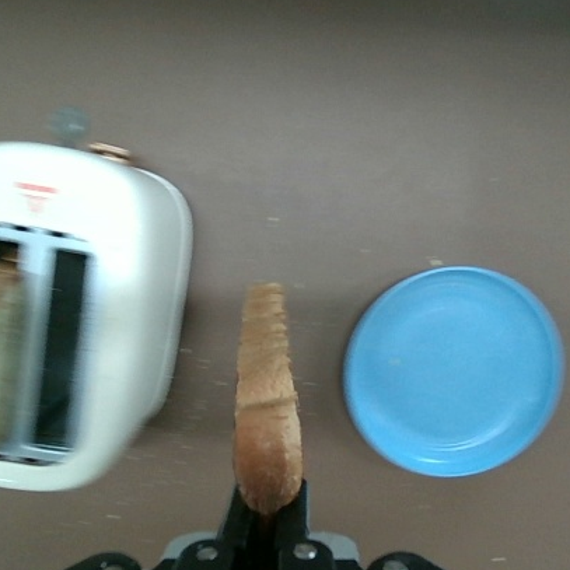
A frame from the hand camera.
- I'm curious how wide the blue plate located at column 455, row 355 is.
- 20.3 cm
